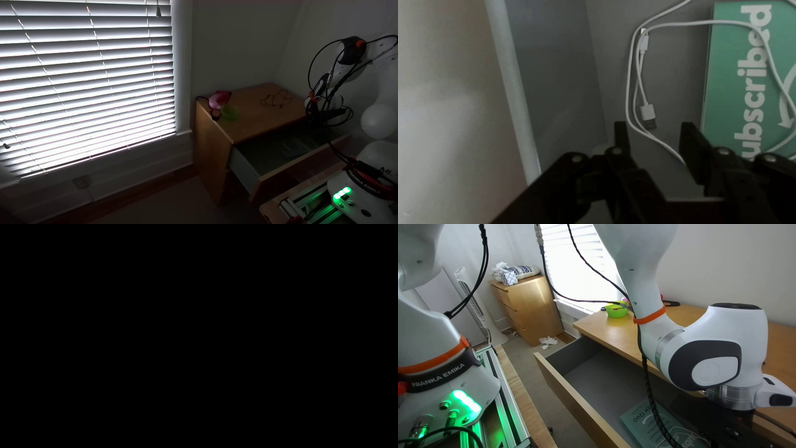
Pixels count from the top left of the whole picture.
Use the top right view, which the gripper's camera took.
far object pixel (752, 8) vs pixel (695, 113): Pixel (695, 113).
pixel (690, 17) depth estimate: 25 cm.
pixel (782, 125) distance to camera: 24 cm.
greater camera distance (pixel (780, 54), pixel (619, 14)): Pixel (619, 14).
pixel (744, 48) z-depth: 23 cm.
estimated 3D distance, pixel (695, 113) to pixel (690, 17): 9 cm.
